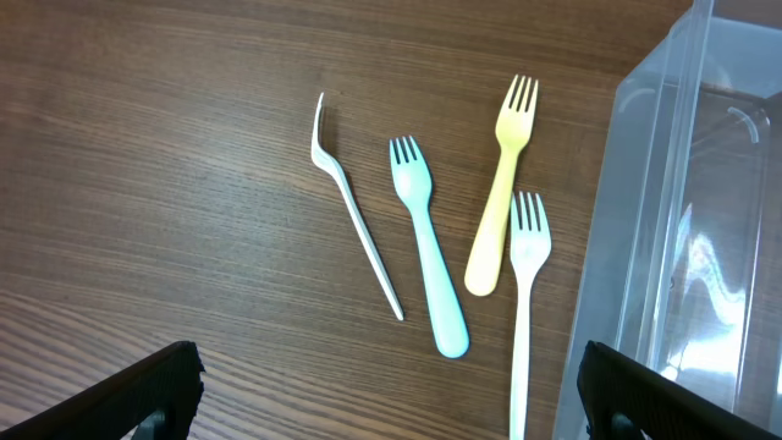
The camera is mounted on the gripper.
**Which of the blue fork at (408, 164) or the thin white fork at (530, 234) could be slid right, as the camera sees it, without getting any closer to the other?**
the thin white fork

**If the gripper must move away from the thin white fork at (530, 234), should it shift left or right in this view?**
left

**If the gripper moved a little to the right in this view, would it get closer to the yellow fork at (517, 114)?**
yes

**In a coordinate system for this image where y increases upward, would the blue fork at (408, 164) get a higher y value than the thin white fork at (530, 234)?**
yes

